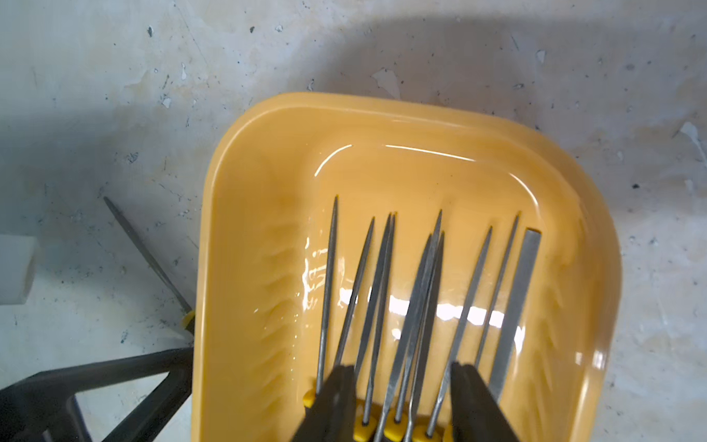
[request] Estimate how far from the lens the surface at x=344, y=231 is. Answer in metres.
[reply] 0.21
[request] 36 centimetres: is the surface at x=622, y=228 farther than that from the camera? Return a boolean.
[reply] False
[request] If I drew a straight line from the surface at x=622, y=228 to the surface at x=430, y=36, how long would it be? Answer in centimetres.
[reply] 13
